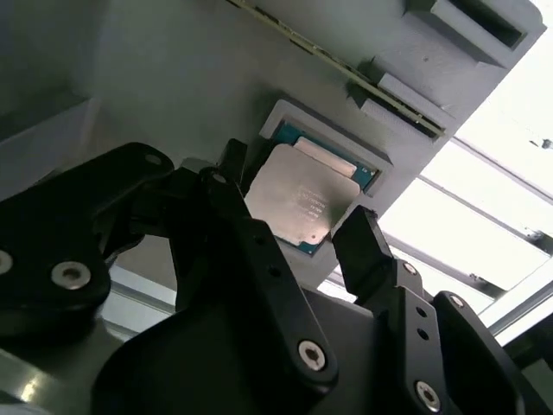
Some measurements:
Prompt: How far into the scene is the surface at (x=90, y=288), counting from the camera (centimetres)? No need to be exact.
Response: The surface at (x=90, y=288) sits about 6 centimetres away.

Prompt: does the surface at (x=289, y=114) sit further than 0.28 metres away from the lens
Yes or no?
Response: No

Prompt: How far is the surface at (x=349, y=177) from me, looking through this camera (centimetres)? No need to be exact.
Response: The depth is 15 centimetres.

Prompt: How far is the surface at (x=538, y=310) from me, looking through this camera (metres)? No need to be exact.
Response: Close to 0.21 metres.

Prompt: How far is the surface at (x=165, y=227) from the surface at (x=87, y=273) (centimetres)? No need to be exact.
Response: ~4 centimetres

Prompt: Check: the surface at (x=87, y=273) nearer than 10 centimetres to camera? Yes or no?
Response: Yes

